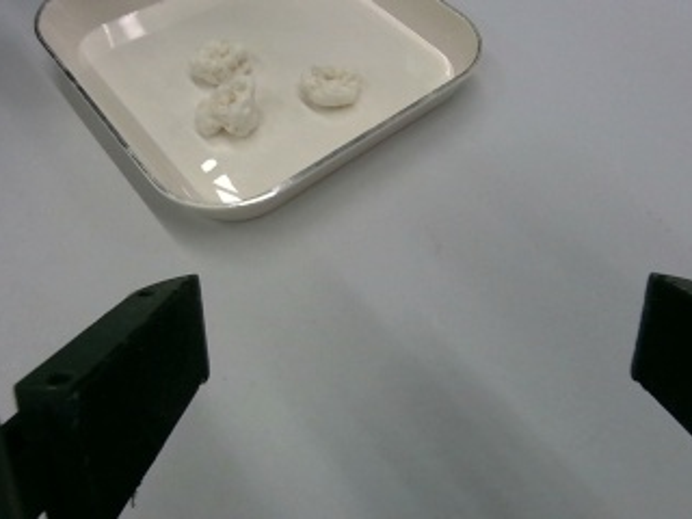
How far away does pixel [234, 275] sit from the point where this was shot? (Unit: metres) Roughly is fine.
0.16
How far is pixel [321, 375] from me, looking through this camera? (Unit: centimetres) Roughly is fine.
15
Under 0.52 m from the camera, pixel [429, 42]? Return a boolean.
true
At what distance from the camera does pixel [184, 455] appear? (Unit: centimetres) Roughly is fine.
13
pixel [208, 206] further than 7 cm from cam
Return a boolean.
true
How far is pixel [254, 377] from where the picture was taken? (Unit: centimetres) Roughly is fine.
15
